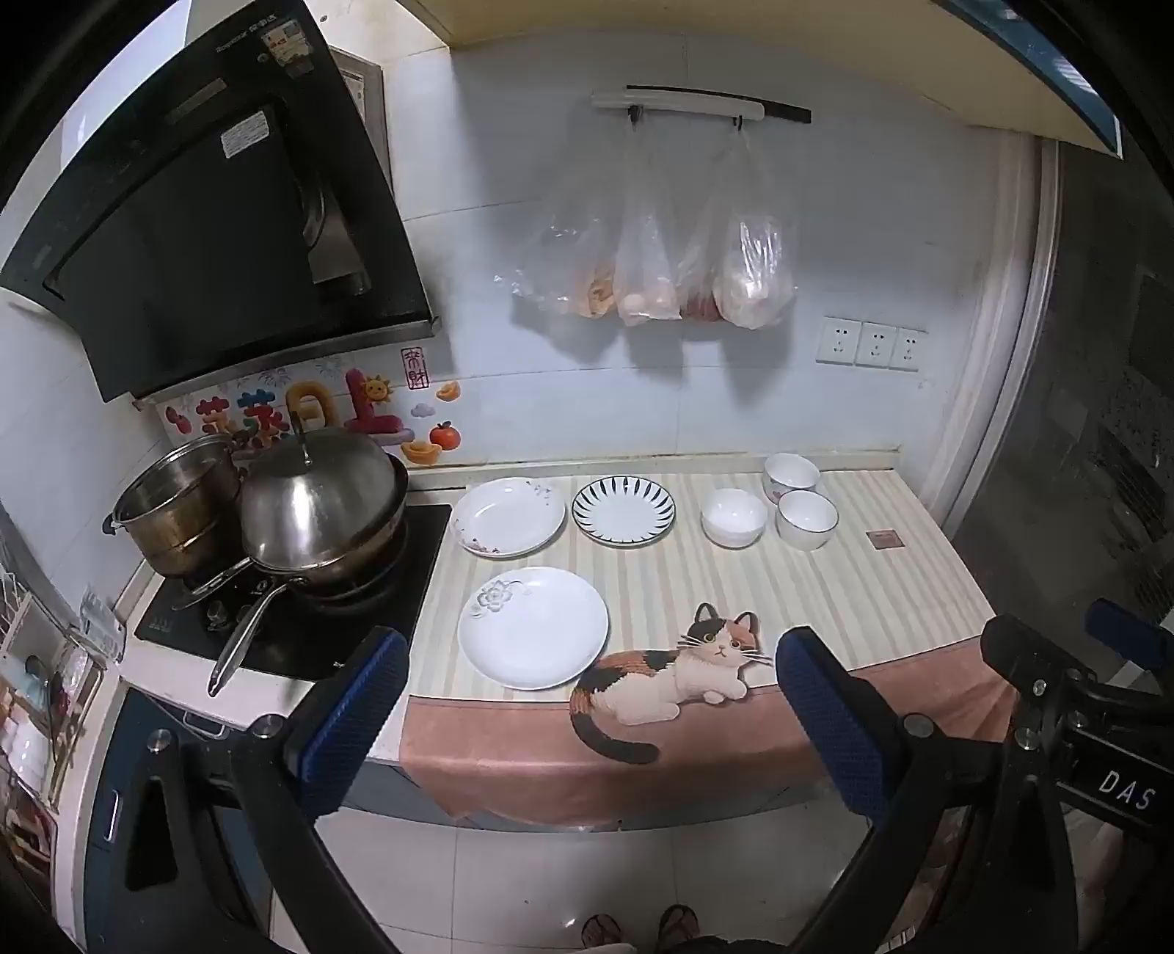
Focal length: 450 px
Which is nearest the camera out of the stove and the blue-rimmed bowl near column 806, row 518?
stove
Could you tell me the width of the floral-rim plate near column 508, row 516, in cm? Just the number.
20.8
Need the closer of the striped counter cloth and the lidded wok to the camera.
lidded wok
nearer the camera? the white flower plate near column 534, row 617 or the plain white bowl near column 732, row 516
white flower plate
